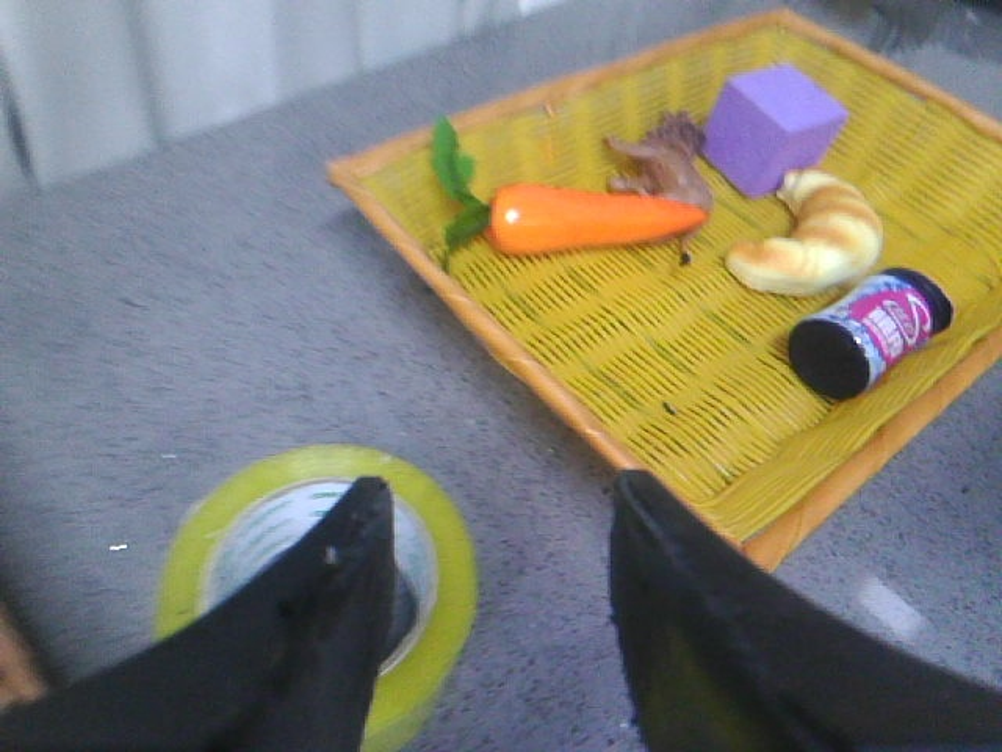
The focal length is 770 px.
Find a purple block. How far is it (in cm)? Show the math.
Location: (774, 124)
Edge pixels: (722, 89), (812, 165)
Span in the image = √((812 − 722)² + (165 − 89)²) = 118 px
Physical span ≈ 8.0 cm
Depth = focal length × physical span ÷ span in the image = 770 × 8.0 ÷ 118 = 52.2 cm
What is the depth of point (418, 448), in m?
0.372
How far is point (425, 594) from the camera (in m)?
0.275
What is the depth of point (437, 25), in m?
0.616
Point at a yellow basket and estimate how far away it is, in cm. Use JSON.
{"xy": [648, 351], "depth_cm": 42.8}
